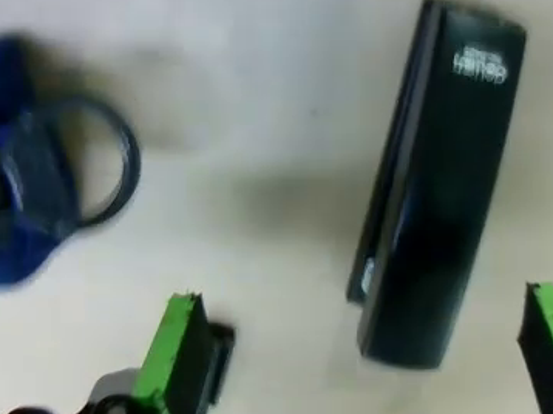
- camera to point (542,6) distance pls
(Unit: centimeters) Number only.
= 17.5
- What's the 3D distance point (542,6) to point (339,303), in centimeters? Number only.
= 14.1
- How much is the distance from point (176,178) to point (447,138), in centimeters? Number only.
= 10.5
